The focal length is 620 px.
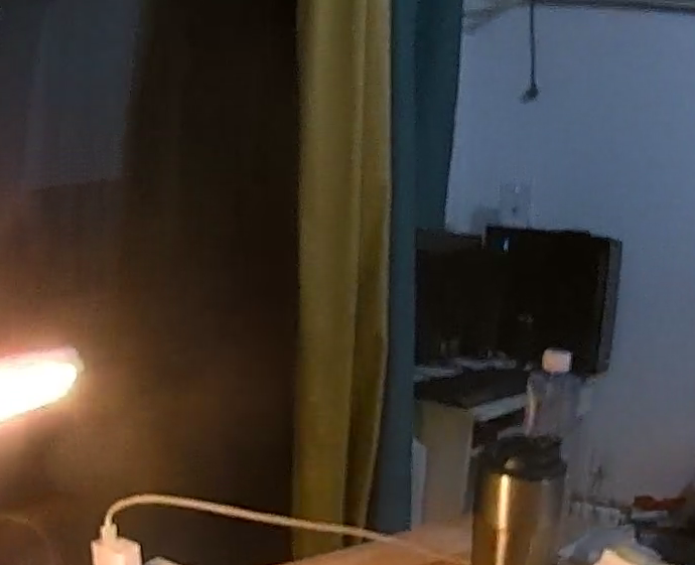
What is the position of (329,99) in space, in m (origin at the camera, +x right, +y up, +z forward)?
(-0.031, 0.333, 1.079)

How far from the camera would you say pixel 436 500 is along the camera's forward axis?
4.549 ft

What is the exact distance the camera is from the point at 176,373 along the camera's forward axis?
99.7cm

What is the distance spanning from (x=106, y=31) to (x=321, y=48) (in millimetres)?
397

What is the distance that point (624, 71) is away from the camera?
2.069 meters

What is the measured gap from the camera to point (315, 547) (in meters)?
1.115

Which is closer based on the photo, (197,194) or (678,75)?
(197,194)

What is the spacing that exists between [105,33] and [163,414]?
706mm

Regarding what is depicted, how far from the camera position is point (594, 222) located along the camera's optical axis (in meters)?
2.121

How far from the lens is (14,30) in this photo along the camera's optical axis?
2.845 feet

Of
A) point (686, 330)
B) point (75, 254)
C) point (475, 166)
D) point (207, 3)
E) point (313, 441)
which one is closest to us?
point (75, 254)

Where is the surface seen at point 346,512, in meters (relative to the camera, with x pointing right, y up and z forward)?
(-0.001, -0.458, 1.175)

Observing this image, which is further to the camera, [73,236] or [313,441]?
[313,441]

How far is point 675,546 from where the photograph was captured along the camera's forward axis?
5.815 ft

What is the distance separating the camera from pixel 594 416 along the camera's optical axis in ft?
6.921

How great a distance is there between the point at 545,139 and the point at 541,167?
0.113m

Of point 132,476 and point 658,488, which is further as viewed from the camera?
point 658,488

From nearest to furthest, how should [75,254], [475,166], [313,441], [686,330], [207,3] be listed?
[75,254], [313,441], [207,3], [686,330], [475,166]

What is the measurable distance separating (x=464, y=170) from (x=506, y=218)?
263mm

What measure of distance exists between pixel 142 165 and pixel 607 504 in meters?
1.978

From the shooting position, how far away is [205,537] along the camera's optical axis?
990 millimetres

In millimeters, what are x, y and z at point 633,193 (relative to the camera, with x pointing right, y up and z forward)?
(1021, 361, 2062)

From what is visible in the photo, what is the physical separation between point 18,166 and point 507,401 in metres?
1.172
